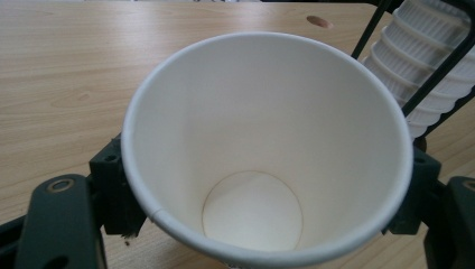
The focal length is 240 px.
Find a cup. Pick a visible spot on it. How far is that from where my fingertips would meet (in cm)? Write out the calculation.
Where the fingertips would meet: pixel (257, 150), depth: about 11.4 cm
Cup: pixel (263, 139), depth: about 12.0 cm
Ahead = object depth - fingertip depth = 12.0 - 11.4 = 0.6 cm
Right of the fingertips: about 0.4 cm
Down from the fingertips: about -0.5 cm
Total distance = sqrt(ahead^2 + right^2 + down^2) = sqrt(0.6^2 + 0.4^2 + (-0.5)^2) = 0.9 cm
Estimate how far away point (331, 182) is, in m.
0.094
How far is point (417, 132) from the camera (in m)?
0.204
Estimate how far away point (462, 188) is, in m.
0.061
